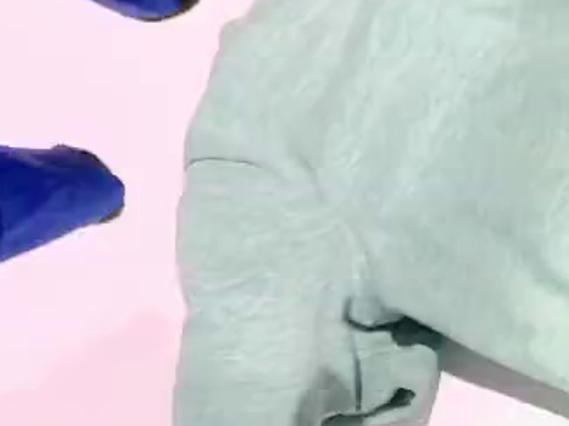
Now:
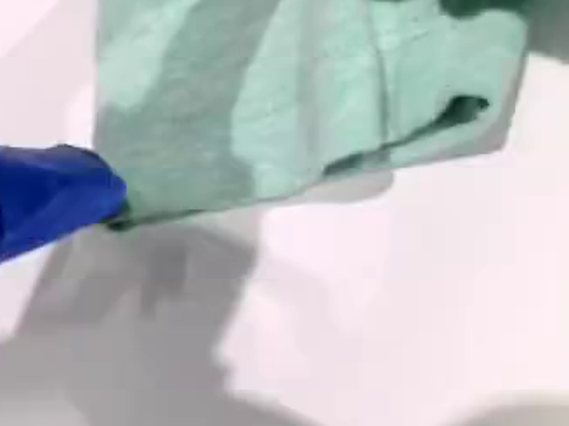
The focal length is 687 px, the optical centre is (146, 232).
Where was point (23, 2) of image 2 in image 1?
[138, 198]
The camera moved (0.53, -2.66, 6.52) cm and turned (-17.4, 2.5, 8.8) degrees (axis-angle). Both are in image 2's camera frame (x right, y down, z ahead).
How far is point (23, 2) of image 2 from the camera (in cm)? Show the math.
Same point in image 1: (138, 198)
Lens distortion: small
Corrected for the turn = (138, 198) rotated by (17.4, -2.5, -8.8) degrees = (84, -16)
Parallax in x = 84 - 23 = 61 px
Pixels from centre = 84 - 146 = -62 px
Depth = (focal length * move right - pixels from centre * move ahead) / parallax = (687 * 0.53 - (-62) * 6.52) / 61 = (364.11 - (-404.24)) / 61 = 768.35 / 61 = 12.6 cm
